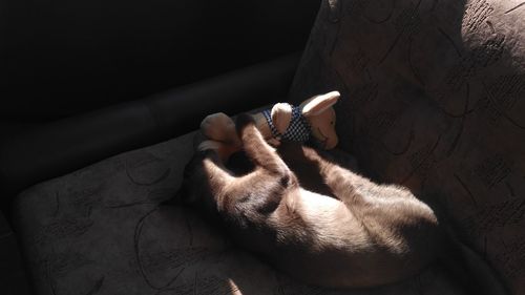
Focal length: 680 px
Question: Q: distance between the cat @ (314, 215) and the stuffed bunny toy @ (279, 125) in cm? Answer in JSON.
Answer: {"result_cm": 16.1}

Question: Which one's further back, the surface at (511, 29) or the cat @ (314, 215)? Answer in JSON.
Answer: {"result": "cat @ (314, 215)"}

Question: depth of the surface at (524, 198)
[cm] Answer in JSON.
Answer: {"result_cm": 83.2}

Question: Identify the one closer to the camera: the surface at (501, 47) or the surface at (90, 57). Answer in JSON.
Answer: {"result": "surface at (501, 47)"}

